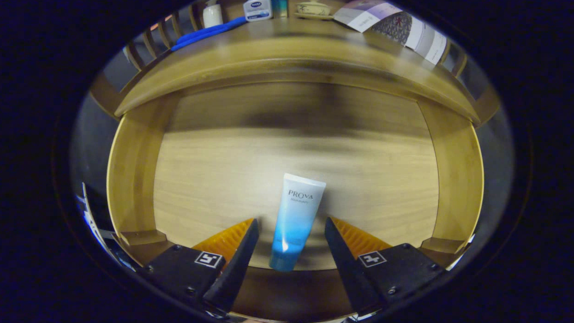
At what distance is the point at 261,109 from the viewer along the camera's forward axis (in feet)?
0.653

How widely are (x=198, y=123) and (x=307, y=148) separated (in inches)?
6.87

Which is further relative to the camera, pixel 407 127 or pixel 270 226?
pixel 407 127

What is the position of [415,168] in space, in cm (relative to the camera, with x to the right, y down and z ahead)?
(19.8, 1.2, 16.3)

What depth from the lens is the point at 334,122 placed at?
7.44 inches

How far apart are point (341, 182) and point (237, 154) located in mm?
136

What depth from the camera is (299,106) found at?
198 mm

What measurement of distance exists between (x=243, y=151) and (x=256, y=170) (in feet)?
0.112

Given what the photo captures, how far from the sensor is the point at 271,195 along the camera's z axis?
16.9 centimetres

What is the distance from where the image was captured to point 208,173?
0.178 meters

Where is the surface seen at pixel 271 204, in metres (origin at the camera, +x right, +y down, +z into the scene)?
(-0.018, 0.057, 0.167)

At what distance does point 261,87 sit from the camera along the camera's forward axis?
21.0 centimetres

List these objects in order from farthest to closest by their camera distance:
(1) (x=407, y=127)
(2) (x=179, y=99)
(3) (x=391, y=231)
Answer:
(2) (x=179, y=99)
(1) (x=407, y=127)
(3) (x=391, y=231)

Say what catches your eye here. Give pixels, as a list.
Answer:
- blue cloth (209,33)
- small white bottle (212,13)
- teal bottle (279,4)
- lidded ceramic dish (313,8)
- white-and-blue container (257,8)
- white-to-blue tube (297,220)

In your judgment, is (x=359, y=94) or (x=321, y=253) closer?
(x=321, y=253)

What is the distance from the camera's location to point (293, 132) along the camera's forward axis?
0.188m

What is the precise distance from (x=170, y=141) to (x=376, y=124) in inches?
13.05

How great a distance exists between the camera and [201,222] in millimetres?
159
